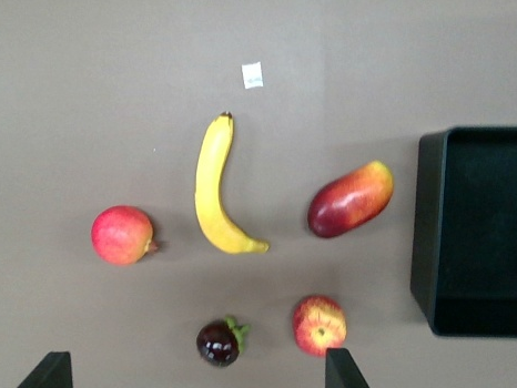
depth at the banana: 55.5 cm.
breadth of the apple: 6.8 cm.
the small white tag located at (251, 75) → the banana located at (209, 189) length: 15.6 cm.
